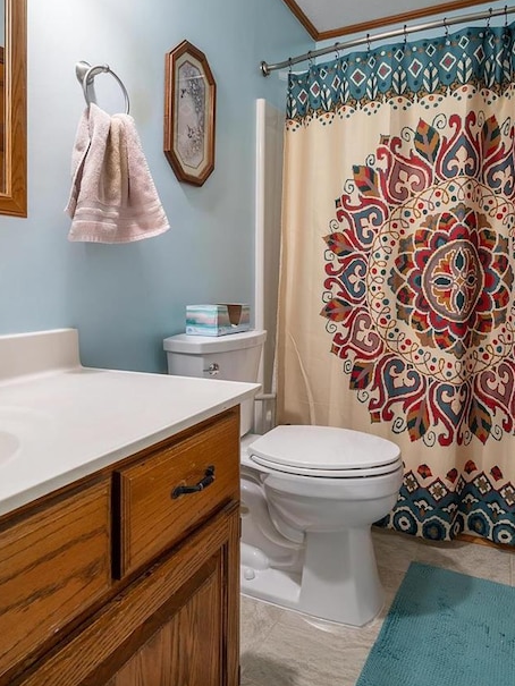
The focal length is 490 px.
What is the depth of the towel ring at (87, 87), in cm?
123.6
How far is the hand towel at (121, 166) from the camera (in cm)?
120.4
